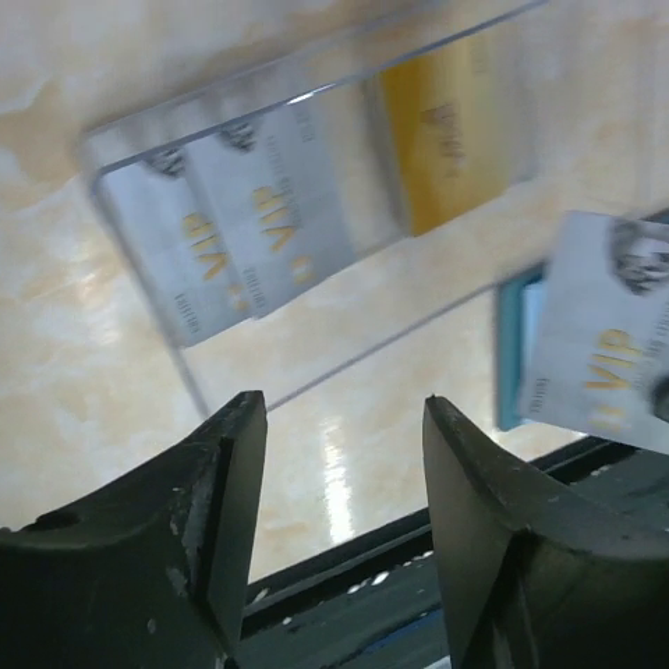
Would it be correct to say the yellow-gold credit card at (439, 89) sits farther from the lens than the pale grey credit card at (664, 293)?
Yes
If the yellow-gold credit card at (439, 89) started tipping sideways toward the pale grey credit card at (664, 293), which side of the yellow-gold credit card at (439, 89), left or right as the camera sees it, would need a brace?
Right
Looking at this photo, which side of the yellow-gold credit card at (439, 89) holds the pale grey credit card at (664, 293), right or left?
Right
With image rows numbered from the top starting at zero, is the row number of the pale grey credit card at (664, 293) larger than that of the yellow-gold credit card at (439, 89)?
Yes
If a radar at the camera scanned the scene, which of the pale grey credit card at (664, 293) or the yellow-gold credit card at (439, 89) would give the longer echo delay?
The yellow-gold credit card
With pixel rows counted downward from the top edge, which has the larger row number, the yellow-gold credit card at (439, 89) or the pale grey credit card at (664, 293)?
The pale grey credit card
